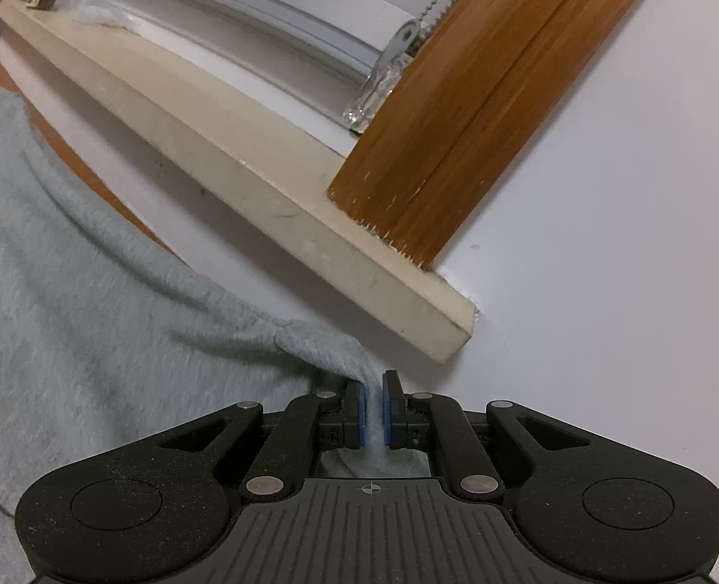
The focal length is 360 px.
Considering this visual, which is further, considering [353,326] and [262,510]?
[353,326]

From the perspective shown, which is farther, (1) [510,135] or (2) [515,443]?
(1) [510,135]

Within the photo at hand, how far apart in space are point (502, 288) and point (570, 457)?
8.6cm

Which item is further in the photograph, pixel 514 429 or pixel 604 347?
pixel 604 347

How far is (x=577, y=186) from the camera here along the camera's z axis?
113mm

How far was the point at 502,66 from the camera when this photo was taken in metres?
0.100

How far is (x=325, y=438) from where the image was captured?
0.086 m

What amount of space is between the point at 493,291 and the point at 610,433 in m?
0.104

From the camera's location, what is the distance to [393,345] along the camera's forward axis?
0.532ft

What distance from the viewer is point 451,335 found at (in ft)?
0.405

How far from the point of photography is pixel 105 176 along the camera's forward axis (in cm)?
19.0

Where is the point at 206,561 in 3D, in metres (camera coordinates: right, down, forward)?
(-0.022, 0.038, 0.038)

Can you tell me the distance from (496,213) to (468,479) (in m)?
0.099

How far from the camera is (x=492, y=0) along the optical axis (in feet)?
0.288

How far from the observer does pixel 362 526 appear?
48mm

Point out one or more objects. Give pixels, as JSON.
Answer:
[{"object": "window sill", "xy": [229, 162]}]

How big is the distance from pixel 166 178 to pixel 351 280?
0.126 metres

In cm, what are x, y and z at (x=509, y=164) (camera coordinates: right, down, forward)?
(5.4, -4.7, 11.9)
